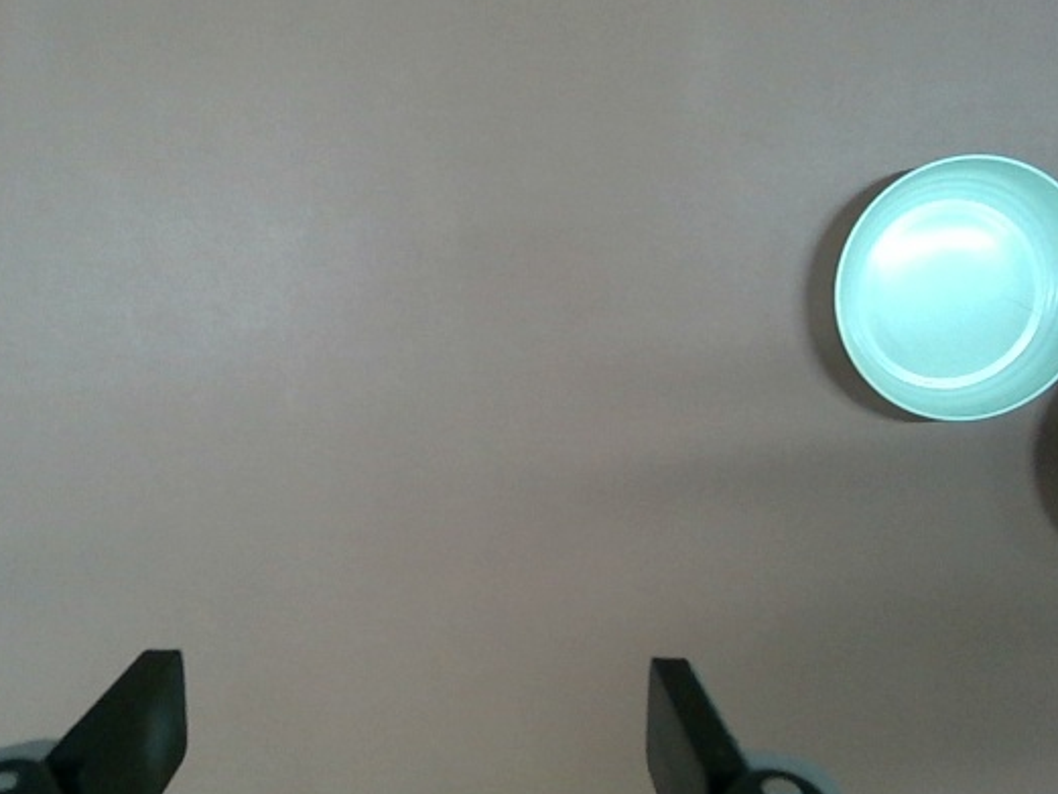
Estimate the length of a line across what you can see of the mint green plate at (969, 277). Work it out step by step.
Real size ≈ 19.8 cm
Edge pixels: (967, 157), (967, 419)
Apparent size = 419 − 157 = 262 px
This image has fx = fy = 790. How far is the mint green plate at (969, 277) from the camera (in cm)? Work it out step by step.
Depth = focal length × real size ÷ apparent size = 790 × 19.8 ÷ 262 = 59.7 cm
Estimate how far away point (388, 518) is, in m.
0.639
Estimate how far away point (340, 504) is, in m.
0.639
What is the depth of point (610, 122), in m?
0.602
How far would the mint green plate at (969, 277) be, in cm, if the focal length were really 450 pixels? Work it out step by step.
Depth = focal length × real size ÷ apparent size = 450 × 19.8 ÷ 262 = 34.0 cm
